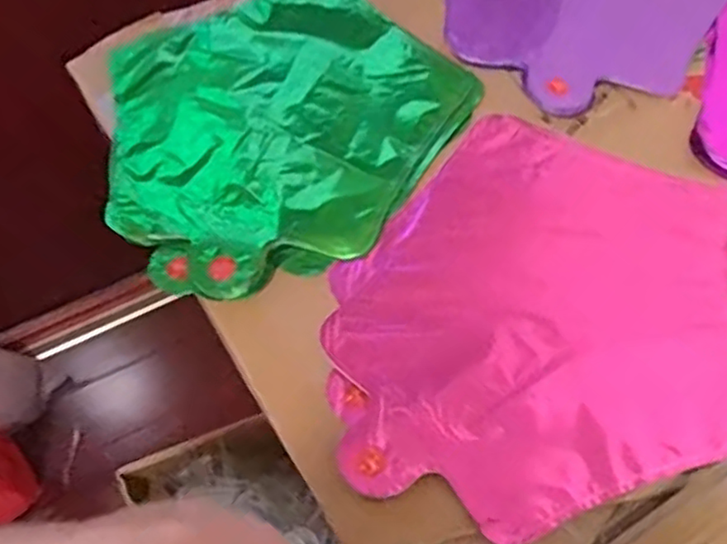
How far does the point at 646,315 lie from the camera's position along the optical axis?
0.360 metres

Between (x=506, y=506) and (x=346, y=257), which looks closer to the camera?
(x=506, y=506)

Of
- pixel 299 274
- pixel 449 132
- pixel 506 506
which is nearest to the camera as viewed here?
pixel 506 506

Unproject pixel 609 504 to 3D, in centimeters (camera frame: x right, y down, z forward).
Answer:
(12.8, 12.0, 31.3)

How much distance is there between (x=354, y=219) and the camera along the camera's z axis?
419 mm

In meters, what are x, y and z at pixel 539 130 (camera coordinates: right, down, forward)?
(0.121, -0.093, 0.448)

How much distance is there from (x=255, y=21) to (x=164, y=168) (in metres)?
0.141

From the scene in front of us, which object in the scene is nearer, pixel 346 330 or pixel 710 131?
pixel 346 330

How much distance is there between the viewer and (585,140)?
44.3cm

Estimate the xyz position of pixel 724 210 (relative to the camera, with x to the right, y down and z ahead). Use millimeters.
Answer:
(228, -38, 396)

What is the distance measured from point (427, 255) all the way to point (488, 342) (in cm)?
7.1

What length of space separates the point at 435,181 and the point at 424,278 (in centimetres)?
7.3

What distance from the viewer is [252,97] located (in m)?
0.484

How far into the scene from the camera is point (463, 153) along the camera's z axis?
1.453ft

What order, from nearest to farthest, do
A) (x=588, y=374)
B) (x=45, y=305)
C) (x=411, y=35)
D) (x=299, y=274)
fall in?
1. (x=588, y=374)
2. (x=299, y=274)
3. (x=411, y=35)
4. (x=45, y=305)

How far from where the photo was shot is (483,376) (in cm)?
35.3

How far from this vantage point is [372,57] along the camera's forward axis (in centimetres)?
49.8

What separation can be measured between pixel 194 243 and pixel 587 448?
0.259 metres

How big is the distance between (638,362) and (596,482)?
0.242 ft

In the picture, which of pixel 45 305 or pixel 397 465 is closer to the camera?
pixel 397 465

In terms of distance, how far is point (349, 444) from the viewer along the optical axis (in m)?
0.334

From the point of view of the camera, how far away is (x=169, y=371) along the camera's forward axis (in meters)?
1.327

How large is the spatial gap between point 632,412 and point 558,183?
0.534 feet
